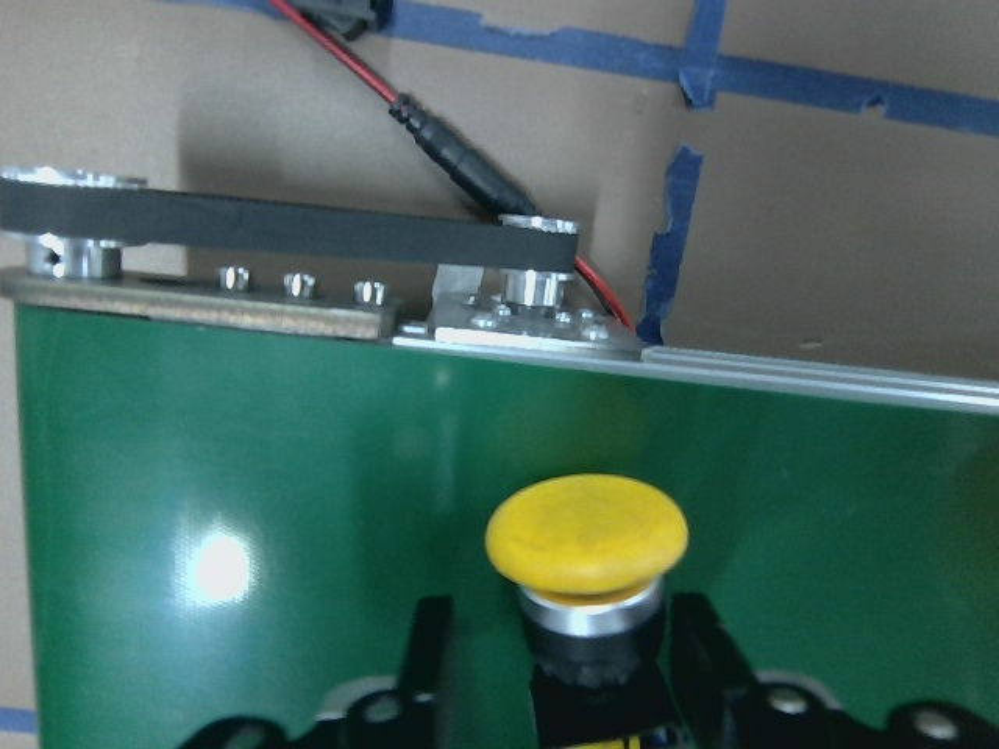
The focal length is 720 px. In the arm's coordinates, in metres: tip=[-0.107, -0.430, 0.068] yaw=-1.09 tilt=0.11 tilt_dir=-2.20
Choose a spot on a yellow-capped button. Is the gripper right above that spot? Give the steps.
Yellow-capped button: pixel (587, 534)
Spot straight below the gripper: (559, 636)
Error right in the image ≈ 0.003 m
Error up in the image ≈ 0.032 m
Image right, in the arm's axes = (cos(yaw), sin(yaw)) = (cos(-1.09), sin(-1.09)) = (0.462, -0.887)
Image up, in the arm's axes = (-sin(yaw), cos(yaw)) = (0.887, 0.462)
Move = error right · image right + error up · image up = 0.003 · (0.462, -0.887) + 0.032 · (0.887, 0.462) = (0.030, 0.012) m
Target = tip + move = (-0.107, -0.430) + (0.030, 0.012) = (-0.077, -0.418) m
Length of the move = √(0.030² + 0.012²) = 0.032 m
Lined up (within 0.02 m)? 0.032 ≥ 0.02, so no
